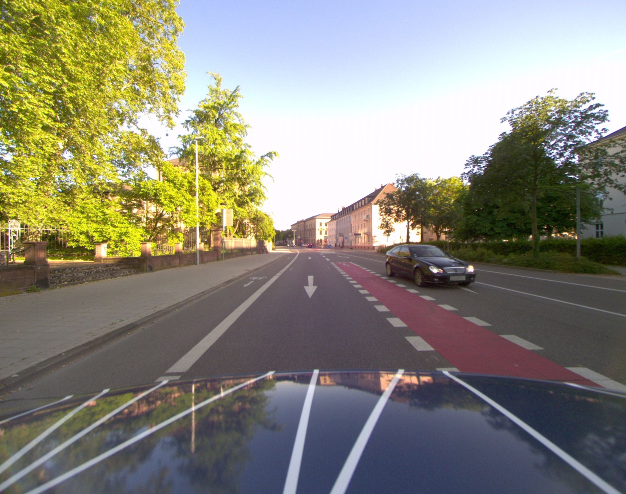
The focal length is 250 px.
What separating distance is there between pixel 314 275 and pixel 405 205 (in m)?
21.3

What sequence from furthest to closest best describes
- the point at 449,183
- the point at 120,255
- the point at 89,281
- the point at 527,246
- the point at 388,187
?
the point at 388,187, the point at 449,183, the point at 527,246, the point at 120,255, the point at 89,281

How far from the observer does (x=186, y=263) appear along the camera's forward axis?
1625 centimetres

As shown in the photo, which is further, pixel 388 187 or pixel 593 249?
pixel 388 187

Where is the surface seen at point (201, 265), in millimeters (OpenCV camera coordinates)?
(-7808, 1293, 17775)

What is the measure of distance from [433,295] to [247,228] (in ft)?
119

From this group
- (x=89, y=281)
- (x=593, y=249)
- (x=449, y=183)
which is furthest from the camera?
(x=449, y=183)

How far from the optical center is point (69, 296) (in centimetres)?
748

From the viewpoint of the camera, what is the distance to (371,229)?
6119 cm

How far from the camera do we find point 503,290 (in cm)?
821

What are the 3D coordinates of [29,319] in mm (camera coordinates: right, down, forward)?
(-6032, 1549, 5453)

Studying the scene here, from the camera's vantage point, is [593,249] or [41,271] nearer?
[41,271]

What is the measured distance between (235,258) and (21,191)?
51.9 ft

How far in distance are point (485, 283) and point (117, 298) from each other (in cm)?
1269

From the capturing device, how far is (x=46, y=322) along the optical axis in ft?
17.4

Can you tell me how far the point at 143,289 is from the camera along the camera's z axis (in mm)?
8728

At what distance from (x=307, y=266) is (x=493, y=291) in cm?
1191

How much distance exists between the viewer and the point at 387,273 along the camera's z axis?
37.5ft

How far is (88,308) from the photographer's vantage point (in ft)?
21.1

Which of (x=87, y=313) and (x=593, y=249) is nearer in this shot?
(x=87, y=313)

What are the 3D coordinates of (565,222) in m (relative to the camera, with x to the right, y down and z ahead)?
(23.84, -2.30, 23.32)

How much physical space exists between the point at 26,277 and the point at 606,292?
17.7 meters

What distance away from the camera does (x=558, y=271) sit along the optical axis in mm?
12713
